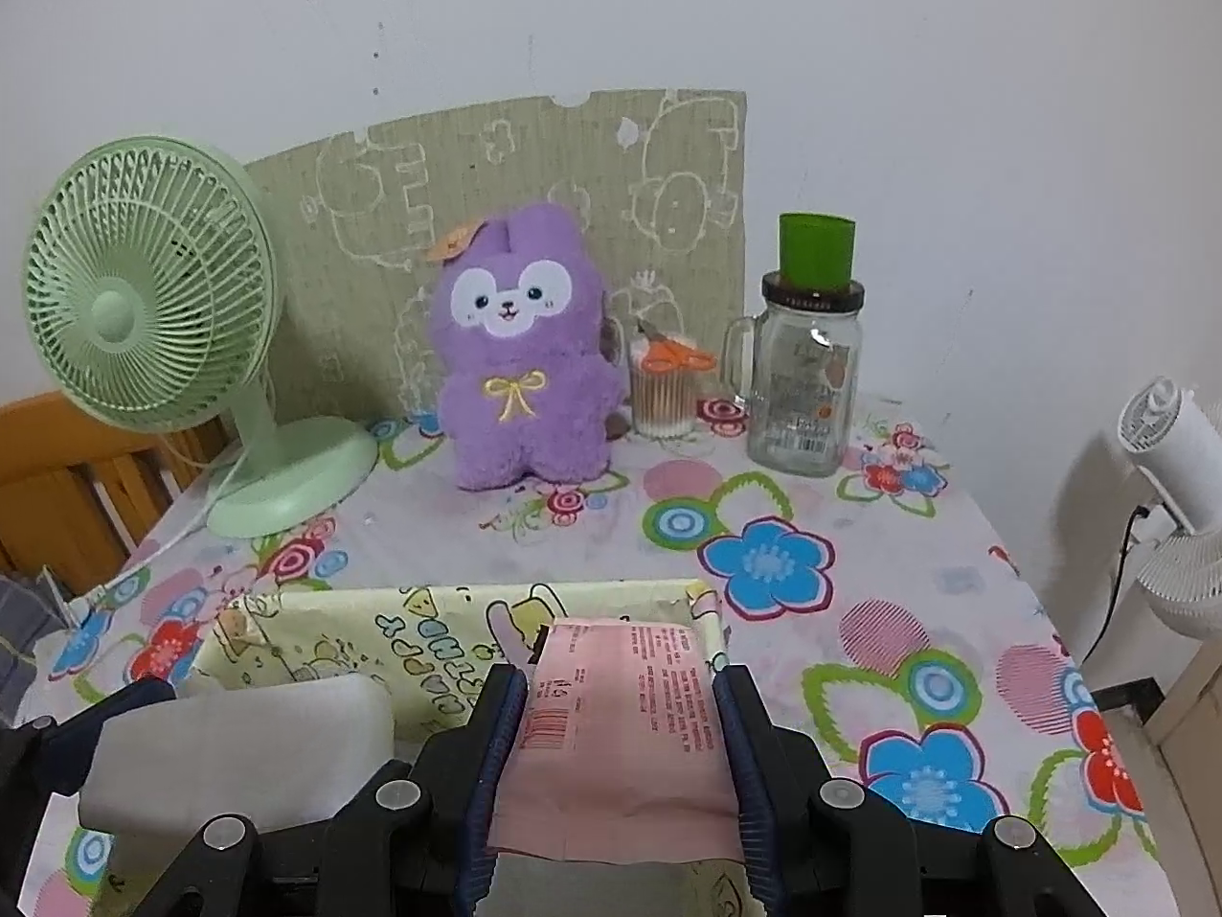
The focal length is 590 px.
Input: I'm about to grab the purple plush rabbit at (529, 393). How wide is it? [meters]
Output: 0.11 m
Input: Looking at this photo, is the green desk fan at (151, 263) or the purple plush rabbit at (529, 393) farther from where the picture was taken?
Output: The purple plush rabbit
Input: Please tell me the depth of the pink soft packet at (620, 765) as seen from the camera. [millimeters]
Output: 93 mm
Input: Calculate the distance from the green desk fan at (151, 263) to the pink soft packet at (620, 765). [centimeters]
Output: 37 cm
